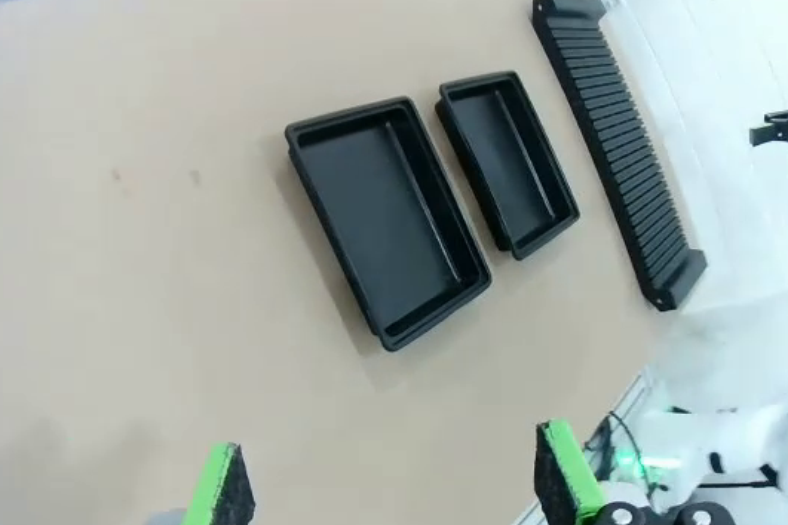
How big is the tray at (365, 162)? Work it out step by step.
Real span ≈ 18.8 cm
Edge pixels: (343, 112), (439, 320)
Span in the image = √((439 - 343)² + (320 - 112)²) = 229 px
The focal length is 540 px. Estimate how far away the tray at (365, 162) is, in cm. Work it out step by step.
Distance from the camera = focal length × real span / span in the image = 540 × 18.8 / 229 = 44.3 cm
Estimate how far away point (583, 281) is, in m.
0.63
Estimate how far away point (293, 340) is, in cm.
38.5
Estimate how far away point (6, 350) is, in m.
0.26
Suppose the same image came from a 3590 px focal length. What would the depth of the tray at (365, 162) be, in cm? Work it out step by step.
Distance from the camera = focal length × real span / span in the image = 3590 × 18.8 / 229 = 294.7 cm
